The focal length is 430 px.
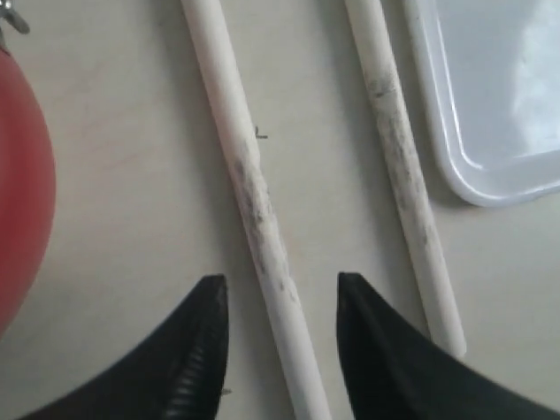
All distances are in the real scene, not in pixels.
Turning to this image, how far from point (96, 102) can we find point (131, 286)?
0.071m

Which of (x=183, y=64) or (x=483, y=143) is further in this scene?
(x=483, y=143)

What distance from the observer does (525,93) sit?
0.206 m

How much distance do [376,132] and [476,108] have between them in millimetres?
50

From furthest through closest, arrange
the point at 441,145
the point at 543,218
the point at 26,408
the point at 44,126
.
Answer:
the point at 543,218 > the point at 441,145 > the point at 26,408 > the point at 44,126

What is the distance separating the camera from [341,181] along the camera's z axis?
0.187 metres

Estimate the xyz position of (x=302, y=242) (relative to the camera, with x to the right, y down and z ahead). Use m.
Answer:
(0.009, 0.014, 0.185)

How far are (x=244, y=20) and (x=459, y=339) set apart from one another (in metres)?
0.171

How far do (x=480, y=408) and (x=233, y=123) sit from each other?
135mm

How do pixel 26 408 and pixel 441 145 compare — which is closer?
pixel 26 408

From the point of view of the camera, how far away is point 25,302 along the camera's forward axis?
0.160 m

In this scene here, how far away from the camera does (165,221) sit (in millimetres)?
170

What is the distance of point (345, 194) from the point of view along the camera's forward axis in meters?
0.188

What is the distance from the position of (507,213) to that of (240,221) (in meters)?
0.131

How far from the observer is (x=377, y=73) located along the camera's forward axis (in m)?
0.186

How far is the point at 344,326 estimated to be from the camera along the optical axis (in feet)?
0.358

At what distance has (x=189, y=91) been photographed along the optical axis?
168 mm

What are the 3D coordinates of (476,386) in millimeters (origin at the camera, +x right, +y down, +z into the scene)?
(30, 27, 69)

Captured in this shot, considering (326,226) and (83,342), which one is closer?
(83,342)

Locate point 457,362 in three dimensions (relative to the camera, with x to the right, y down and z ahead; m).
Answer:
(0.031, 0.026, 0.077)

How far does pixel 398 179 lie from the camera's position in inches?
7.47

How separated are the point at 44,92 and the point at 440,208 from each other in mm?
170

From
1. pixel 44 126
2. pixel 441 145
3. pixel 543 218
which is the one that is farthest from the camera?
pixel 543 218
